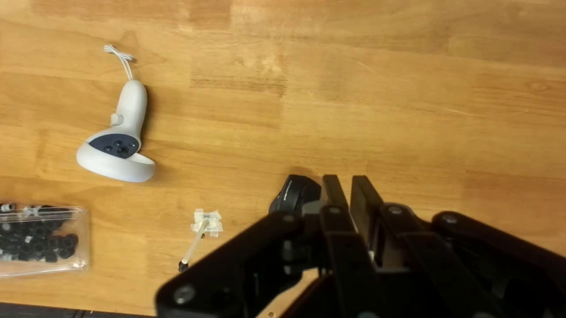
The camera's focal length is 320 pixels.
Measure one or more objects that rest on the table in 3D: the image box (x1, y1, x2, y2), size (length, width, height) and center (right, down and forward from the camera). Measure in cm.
- white VR controller: [76, 80, 155, 182]; [13.0, 7.7, 9.2]; [-21.8, -3.5, 43.5] cm

